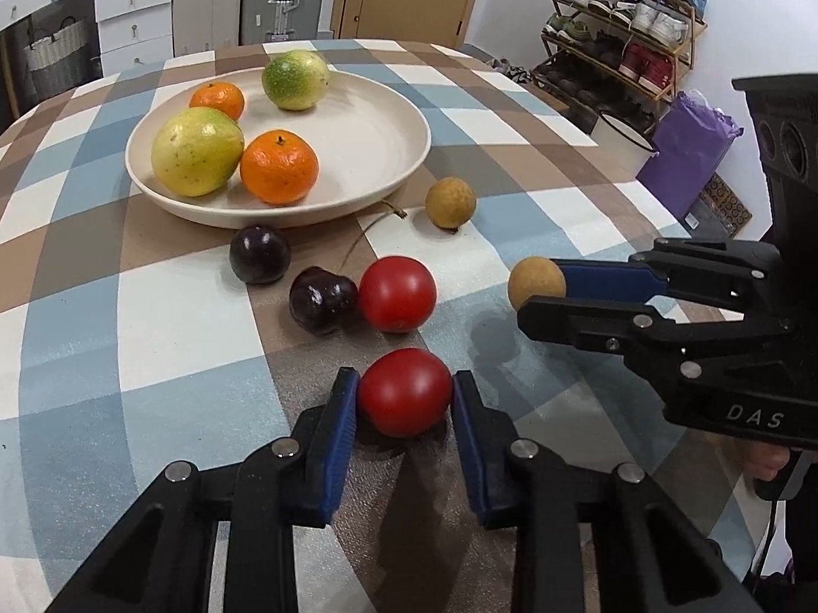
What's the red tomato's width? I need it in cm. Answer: 3.3 centimetres.
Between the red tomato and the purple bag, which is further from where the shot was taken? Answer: The purple bag.
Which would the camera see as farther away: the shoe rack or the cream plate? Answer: The shoe rack.
